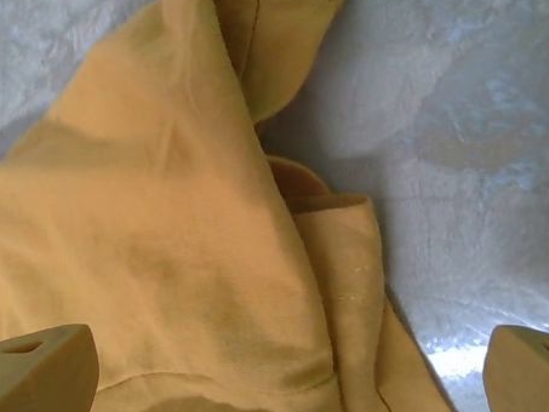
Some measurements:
For this image, determine the depth of the surface at (x=224, y=73). I need it in cm. Round it. It's 11 cm away.
Along the camera's depth axis, how much farther is the surface at (x=1, y=57) than the surface at (x=284, y=17), in cm? Round it. 7 cm behind.
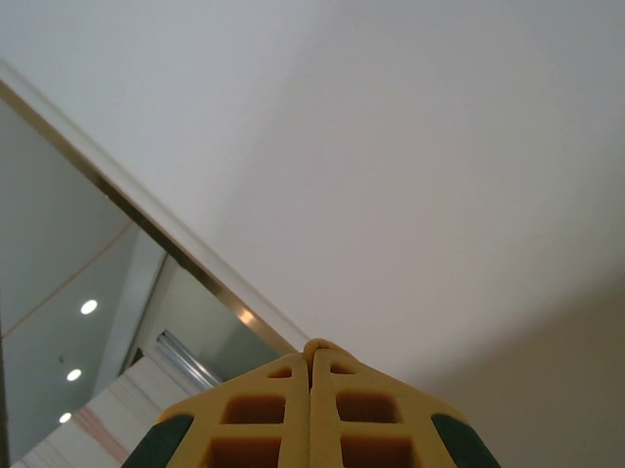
For this image, determine the depth of the surface at (x=130, y=428). I need it in cm. Round it. It's 86 cm away.
Along the camera's depth axis, how much farther is the surface at (x=273, y=240) than the surface at (x=449, y=152), in cm? Round it. 24 cm behind.
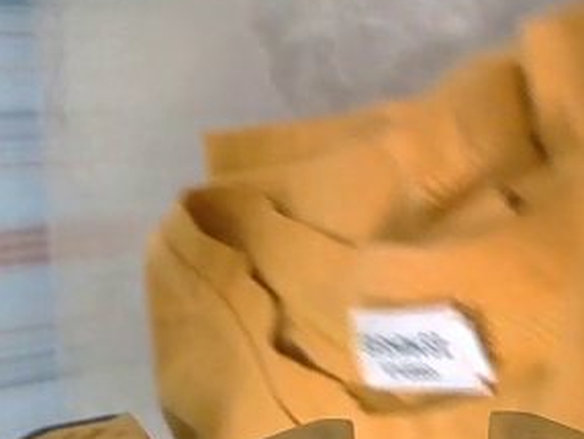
For this image, determine the depth of the surface at (x=552, y=92). I need it in cm. Round it. It's 13 cm away.
Along the camera's depth axis, how much farther is the surface at (x=135, y=201) than the surface at (x=403, y=421), in cm? Round it. 30 cm behind.
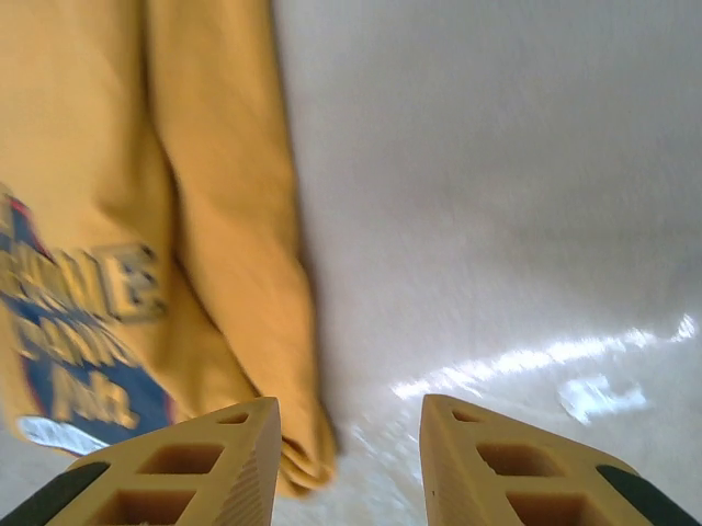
For this image, determine the depth of the surface at (x=699, y=232). I need it in cm. Round it. It's 10 cm away.
